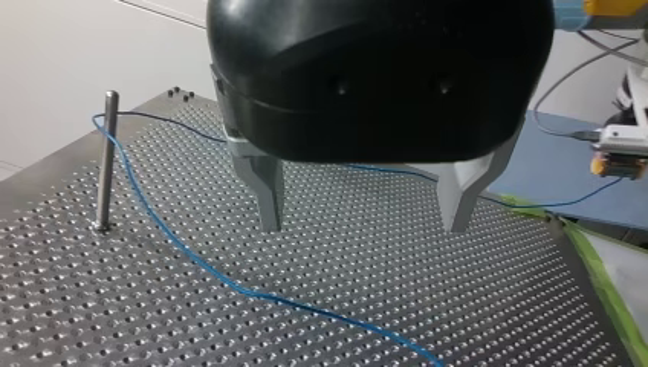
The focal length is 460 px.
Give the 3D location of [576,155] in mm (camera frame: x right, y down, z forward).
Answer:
(618, -107, 1165)

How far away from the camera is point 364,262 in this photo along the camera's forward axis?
60.3cm

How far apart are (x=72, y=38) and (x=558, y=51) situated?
1405 millimetres

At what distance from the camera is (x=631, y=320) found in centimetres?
67.3

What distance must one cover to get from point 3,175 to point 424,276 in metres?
1.62

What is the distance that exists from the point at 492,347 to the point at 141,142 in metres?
0.56

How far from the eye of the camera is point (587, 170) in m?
1.10

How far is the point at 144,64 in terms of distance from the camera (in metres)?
1.38

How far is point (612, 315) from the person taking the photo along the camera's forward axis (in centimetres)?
66.9

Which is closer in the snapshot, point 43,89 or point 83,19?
point 83,19

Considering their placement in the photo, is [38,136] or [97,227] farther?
[38,136]

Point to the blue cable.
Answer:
(193, 256)

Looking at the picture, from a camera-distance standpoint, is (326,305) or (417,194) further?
(417,194)

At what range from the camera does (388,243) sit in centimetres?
65.8

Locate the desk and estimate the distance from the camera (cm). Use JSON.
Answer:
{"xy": [398, 305], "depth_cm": 54.7}

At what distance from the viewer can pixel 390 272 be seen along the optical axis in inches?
23.63

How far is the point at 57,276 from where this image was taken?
436 millimetres

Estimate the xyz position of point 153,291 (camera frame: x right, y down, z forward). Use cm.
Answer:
(-17.2, 9.1, 45.6)

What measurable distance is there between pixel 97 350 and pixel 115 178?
27.7 cm
